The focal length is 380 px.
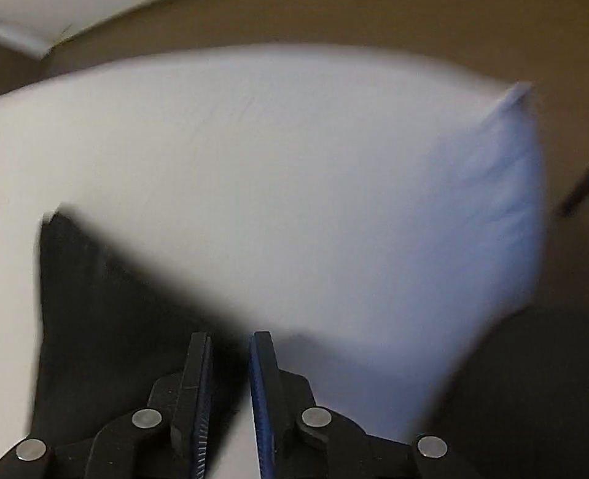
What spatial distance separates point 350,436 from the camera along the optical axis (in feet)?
0.24

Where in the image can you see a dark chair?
[565,423]

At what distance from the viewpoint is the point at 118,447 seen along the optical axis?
6.3 cm

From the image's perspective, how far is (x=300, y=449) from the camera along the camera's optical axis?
76 millimetres

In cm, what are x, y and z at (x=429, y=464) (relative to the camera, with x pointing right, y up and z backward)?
(3.0, -4.6, -6.6)

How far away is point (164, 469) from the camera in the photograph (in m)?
0.06

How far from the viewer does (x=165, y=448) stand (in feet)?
0.23

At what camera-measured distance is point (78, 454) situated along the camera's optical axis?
0.06m

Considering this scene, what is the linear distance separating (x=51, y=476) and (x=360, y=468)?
0.205ft

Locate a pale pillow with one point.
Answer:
(473, 219)

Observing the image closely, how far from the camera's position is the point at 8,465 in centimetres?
5.0

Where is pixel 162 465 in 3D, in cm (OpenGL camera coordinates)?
(-2.6, -4.7, -6.6)

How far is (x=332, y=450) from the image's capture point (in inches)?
2.75

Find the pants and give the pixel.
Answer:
(111,306)
